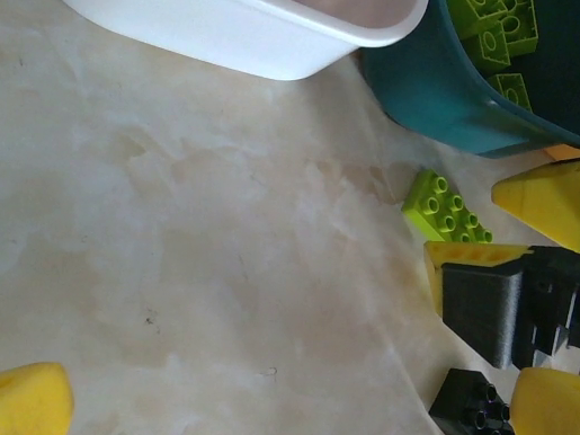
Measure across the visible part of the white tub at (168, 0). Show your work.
True span ≈ 13.2 cm
Edges: (85, 16), (421, 16)
Apparent span = 421 - 85 = 336 px
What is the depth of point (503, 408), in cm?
23.4
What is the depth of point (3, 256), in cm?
14.5
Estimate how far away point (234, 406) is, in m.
0.18
